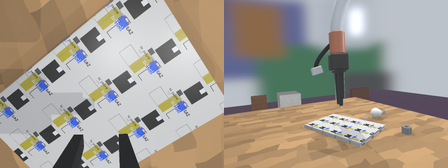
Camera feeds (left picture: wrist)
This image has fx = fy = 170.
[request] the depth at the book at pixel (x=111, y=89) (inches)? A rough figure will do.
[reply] 7 in
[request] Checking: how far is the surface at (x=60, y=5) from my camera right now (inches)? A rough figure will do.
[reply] 6 in
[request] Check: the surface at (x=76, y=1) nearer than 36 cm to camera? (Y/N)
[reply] Y
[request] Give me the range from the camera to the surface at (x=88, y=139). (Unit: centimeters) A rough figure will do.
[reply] 19 cm
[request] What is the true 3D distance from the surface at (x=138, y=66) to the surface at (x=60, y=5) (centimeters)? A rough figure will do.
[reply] 10 cm
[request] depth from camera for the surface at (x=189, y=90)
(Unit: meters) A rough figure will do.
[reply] 0.17 m
